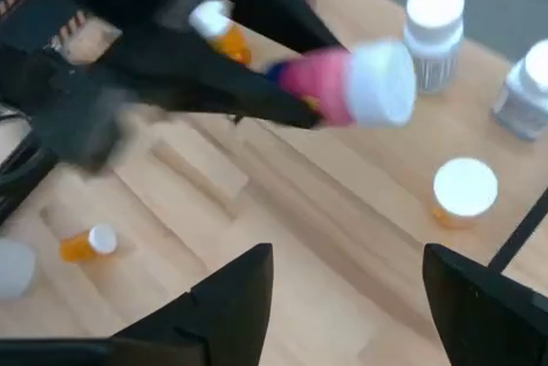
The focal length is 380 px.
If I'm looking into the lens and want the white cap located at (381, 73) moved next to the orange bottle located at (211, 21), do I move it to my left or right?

right

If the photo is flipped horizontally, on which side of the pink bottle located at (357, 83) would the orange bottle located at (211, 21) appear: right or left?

right

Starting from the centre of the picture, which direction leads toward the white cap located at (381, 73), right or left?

right

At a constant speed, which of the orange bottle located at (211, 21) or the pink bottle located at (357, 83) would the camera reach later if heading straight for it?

the orange bottle

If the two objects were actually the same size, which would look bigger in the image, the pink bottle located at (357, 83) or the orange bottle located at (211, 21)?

the pink bottle

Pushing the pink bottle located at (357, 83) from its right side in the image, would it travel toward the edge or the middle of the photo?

the middle

